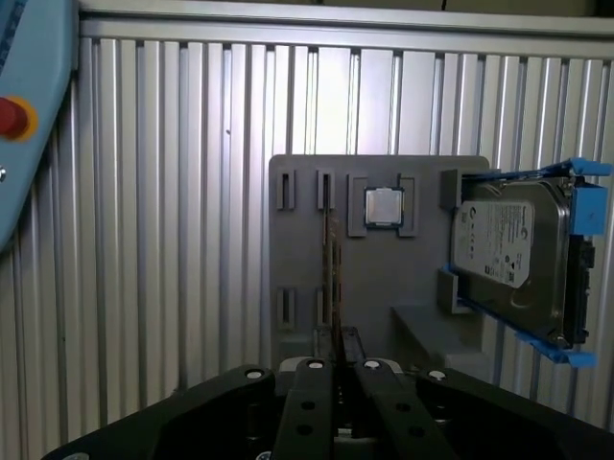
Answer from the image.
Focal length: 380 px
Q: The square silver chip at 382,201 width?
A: approx. 1.3 inches
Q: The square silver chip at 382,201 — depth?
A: approx. 13.4 inches
